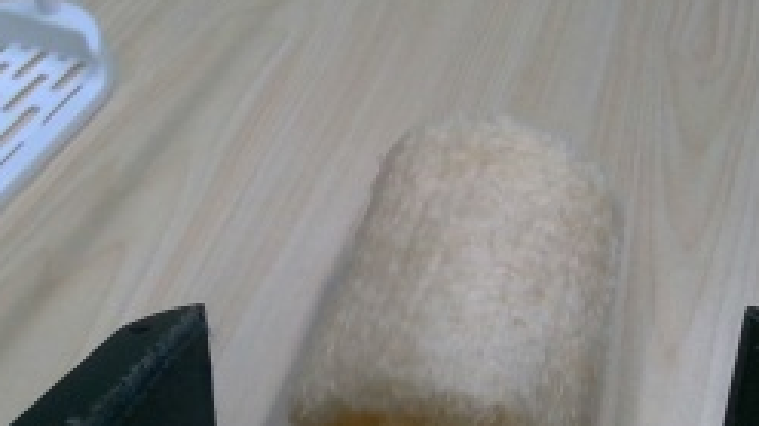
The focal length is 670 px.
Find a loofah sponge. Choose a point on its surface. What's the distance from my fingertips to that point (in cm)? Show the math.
Where the fingertips would meet: at (470, 344), depth ~ 11.4 cm
Loofah sponge: at (451, 357), depth ~ 11.6 cm
Forward = object depth - fingertip depth = 11.6 - 11.4 = 0.2 cm
Right of the fingertips ~ -0.3 cm
Down from the fingertips ~ 0.2 cm
Total distance = sqrt(forward**2 + right**2 + down**2) = sqrt(0.2**2 + (-0.3)**2 + 0.2**2) = 0.4 cm
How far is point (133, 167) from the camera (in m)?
0.225
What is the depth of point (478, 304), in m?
0.125
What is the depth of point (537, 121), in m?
0.238
